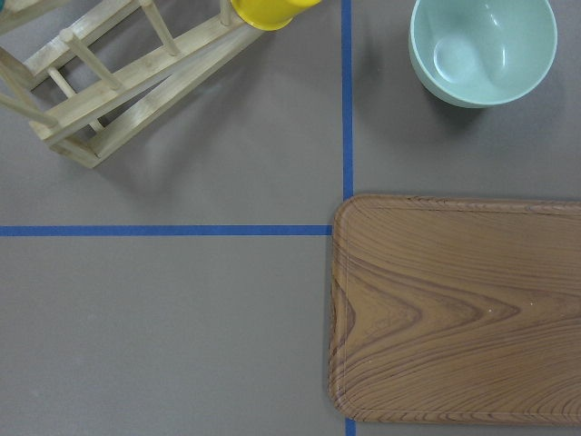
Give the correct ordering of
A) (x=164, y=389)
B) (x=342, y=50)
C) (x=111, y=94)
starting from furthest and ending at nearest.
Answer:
1. (x=342, y=50)
2. (x=164, y=389)
3. (x=111, y=94)

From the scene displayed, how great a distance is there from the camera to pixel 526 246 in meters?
0.41

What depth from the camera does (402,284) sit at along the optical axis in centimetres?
40.4

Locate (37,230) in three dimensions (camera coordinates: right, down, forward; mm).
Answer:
(-247, 9, 411)

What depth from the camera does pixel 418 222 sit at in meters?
0.41

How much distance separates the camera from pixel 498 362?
0.40 m

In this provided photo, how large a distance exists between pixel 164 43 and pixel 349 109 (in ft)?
0.61

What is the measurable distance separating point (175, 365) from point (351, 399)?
17.0 centimetres

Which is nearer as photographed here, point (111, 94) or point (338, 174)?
point (111, 94)

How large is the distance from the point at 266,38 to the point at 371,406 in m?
0.38

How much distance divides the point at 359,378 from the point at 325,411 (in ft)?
0.16

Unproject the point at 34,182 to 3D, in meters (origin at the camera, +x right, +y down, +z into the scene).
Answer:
(-0.253, -0.038, 0.414)

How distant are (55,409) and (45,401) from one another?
1.2cm

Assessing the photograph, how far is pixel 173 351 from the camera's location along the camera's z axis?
1.330 feet

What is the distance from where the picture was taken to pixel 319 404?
1.326ft

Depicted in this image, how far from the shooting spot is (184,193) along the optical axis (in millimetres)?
417

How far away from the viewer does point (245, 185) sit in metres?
0.42

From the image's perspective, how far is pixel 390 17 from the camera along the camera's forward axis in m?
0.43

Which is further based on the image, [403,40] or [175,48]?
[403,40]

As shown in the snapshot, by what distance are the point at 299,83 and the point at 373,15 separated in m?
0.10

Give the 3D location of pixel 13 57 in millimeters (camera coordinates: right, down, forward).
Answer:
(-257, -151, 388)

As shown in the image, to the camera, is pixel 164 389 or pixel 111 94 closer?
pixel 111 94

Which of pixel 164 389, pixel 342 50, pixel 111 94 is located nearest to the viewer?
pixel 111 94
